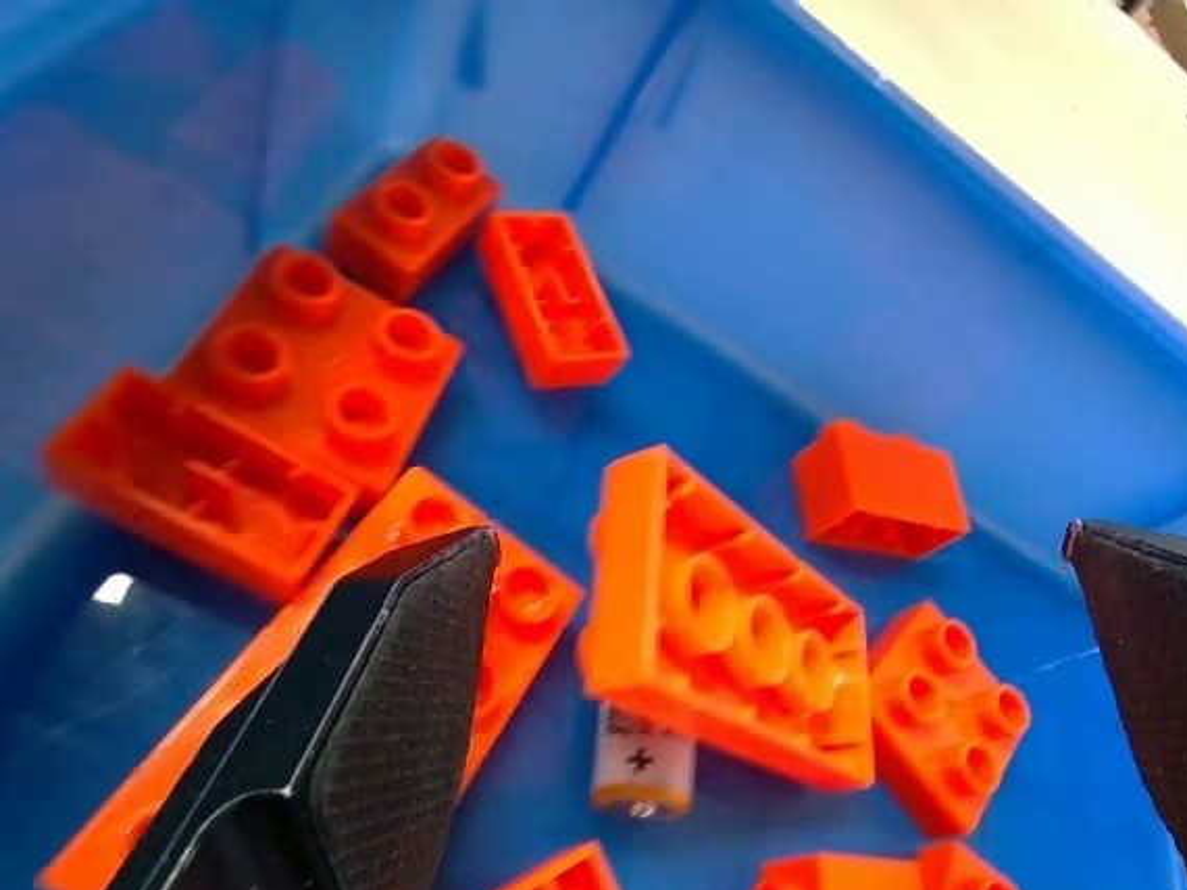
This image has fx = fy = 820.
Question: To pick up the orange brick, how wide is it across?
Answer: 34 millimeters.

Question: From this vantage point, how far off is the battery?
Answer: 122 millimeters.

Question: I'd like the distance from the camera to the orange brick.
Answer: 119 millimeters.

